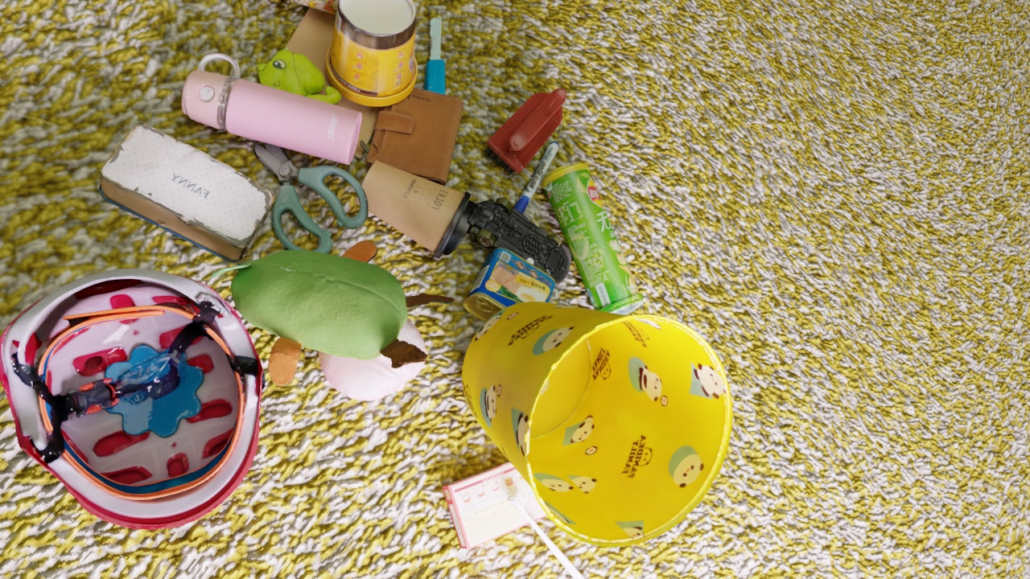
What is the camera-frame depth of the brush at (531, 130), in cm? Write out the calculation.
Edges: (564, 89), (501, 160)
Real size across the line of sight: about 13.5 cm
Size in pixels = sqrt((564 - 501)^2 + (160 - 89)^2) = 95 px
Focal length: about 740 px
Distance from the camera = focal length * real size / size in pixels = 740 * 13.5 / 95 = 105.2 cm
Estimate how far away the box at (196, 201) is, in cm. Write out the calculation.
Edges: (112, 155), (260, 228)
Real size across the line of sight: about 18.4 cm
Size in pixels = sqrt((260 - 112)^2 + (228 - 155)^2) = 165 px
Distance from the camera = focal length * real size / size in pixels = 740 * 18.4 / 165 = 82.5 cm
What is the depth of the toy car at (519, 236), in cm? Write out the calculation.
Edges: (471, 214), (571, 262)
Real size across the line of sight: about 15.0 cm
Size in pixels = sqrt((571 - 471)^2 + (262 - 214)^2) = 111 px
Distance from the camera = focal length * real size / size in pixels = 740 * 15.0 / 111 = 100.0 cm
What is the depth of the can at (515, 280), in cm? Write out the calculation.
Edges: (483, 265), (550, 301)
Real size across the line of sight: about 9.9 cm
Size in pixels = sqrt((550 - 483)^2 + (301 - 265)^2) = 76 px
Distance from the camera = focal length * real size / size in pixels = 740 * 9.9 / 76 = 96.4 cm
